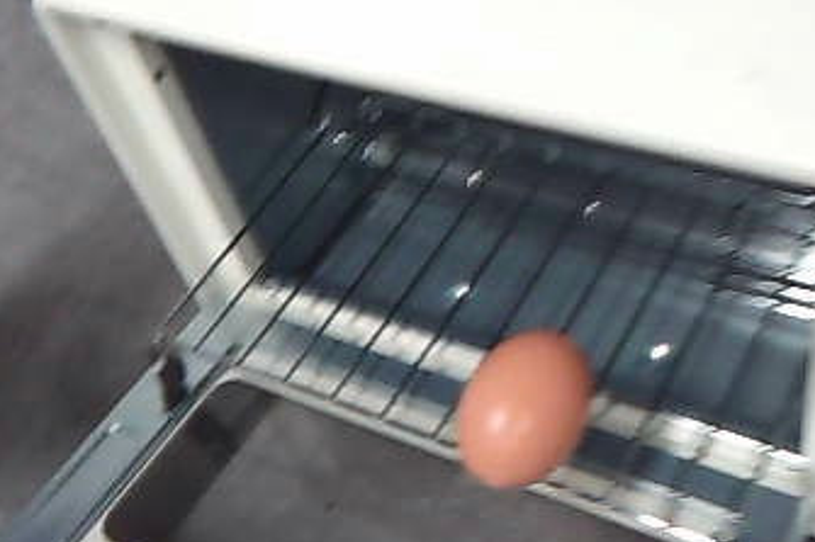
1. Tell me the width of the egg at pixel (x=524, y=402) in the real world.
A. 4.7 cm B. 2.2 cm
A
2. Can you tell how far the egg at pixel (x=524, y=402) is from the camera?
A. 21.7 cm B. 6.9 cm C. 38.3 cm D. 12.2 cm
C
